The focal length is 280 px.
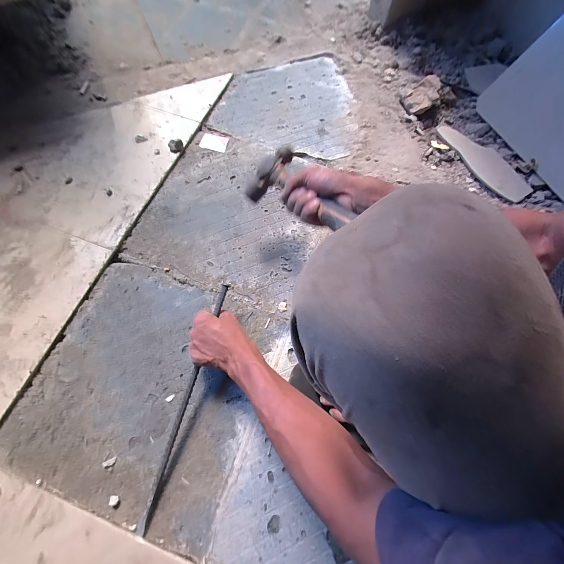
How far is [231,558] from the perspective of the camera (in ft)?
1.353

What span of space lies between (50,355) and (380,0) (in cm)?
120.5

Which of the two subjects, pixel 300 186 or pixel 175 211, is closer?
pixel 300 186

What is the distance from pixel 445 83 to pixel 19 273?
114.6 centimetres

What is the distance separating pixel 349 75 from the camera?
0.785 metres

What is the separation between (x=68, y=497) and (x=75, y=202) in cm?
55.8

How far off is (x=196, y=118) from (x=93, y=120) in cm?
24.3

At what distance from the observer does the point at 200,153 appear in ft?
2.252

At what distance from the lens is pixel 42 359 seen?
50.0cm

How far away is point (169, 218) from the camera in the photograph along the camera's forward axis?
2.024ft

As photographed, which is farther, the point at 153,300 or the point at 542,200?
the point at 542,200

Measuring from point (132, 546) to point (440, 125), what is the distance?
1.094 m

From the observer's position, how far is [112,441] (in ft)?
1.512

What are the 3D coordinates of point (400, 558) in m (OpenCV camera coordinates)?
(0.073, 0.171, 0.170)

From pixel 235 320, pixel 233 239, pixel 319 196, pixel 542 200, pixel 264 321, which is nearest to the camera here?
pixel 319 196

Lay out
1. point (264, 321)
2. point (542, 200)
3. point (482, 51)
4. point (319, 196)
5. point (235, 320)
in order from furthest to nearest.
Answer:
point (482, 51), point (542, 200), point (264, 321), point (235, 320), point (319, 196)

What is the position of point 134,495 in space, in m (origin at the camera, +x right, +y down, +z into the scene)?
(-0.234, 0.339, 0.438)

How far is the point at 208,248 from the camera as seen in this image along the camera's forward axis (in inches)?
23.47

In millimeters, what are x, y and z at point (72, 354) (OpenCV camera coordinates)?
(-384, 133, 505)

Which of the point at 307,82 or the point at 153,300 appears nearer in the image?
the point at 153,300

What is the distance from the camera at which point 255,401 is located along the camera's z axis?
362 mm

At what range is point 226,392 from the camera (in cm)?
49.5

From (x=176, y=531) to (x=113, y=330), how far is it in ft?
1.136
